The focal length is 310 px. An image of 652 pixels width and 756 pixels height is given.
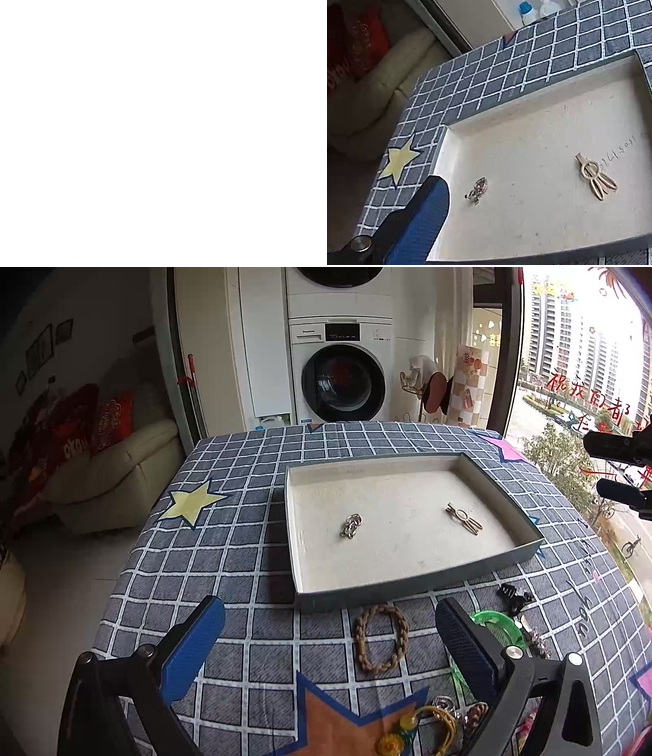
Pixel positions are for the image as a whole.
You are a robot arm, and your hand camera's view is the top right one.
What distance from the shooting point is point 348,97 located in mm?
1536

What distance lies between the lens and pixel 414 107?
25.98 inches

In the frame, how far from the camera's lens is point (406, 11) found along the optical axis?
5.112ft

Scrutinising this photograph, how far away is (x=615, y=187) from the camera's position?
10.17 inches

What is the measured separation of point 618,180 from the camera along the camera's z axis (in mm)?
262

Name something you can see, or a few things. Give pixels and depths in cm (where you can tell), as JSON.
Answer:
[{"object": "shallow tray", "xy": [544, 250]}, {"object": "gold hair clip", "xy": [596, 177], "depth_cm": 27.4}]

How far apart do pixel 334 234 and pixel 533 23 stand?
1.894 m

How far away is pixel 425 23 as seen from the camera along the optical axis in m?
1.485

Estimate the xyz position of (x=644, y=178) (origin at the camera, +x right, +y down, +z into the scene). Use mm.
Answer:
(135, 44, 246)

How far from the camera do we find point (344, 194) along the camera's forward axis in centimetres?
197.1

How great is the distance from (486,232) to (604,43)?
0.974 feet

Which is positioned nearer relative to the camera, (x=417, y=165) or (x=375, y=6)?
(x=417, y=165)

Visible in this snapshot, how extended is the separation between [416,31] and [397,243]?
1.518 meters

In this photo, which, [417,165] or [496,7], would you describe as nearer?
[417,165]

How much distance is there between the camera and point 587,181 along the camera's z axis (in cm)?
28.4

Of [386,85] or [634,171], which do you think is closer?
[634,171]

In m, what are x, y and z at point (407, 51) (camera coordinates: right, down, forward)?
(-0.391, -0.363, 1.367)

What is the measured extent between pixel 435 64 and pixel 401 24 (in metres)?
0.372
